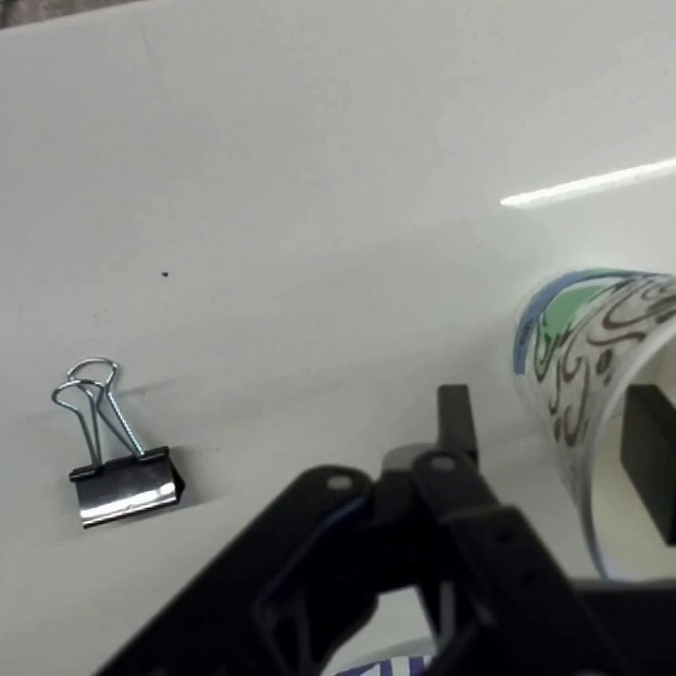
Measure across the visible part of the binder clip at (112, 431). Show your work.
Actual span ≈ 5.6 cm
Endpoints: (93, 358), (135, 514)
Span in pixels = √((135 - 93)² + (514 - 358)²) = 162 px
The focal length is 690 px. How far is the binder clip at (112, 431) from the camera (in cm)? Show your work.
Distance from the camera = focal length × actual span / span in pixels = 690 × 5.6 / 162 = 23.9 cm
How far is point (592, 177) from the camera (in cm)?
24.7
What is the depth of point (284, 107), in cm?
22.5
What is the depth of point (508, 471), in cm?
27.2
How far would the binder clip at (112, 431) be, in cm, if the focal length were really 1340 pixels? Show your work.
Distance from the camera = focal length × actual span / span in pixels = 1340 × 5.6 / 162 = 46.3 cm
